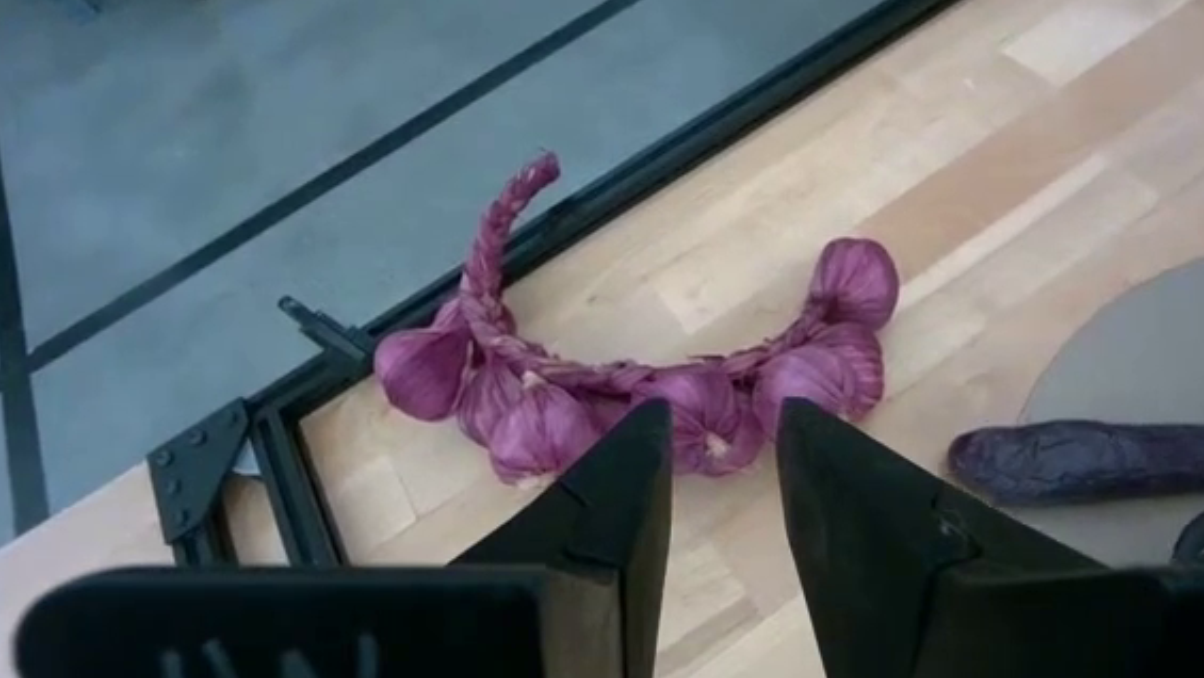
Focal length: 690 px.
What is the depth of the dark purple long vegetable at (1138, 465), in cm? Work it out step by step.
True size ≈ 3.1 cm
Edge pixels: (1137, 425), (1140, 495)
Size in the image = √((1140 - 1137)² + (495 - 425)²) = 70 px
Distance = focal length · true size / size in the image = 690 · 3.1 / 70 = 30.6 cm
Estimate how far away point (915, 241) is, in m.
0.400
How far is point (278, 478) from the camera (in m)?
0.390
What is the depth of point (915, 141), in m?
0.435
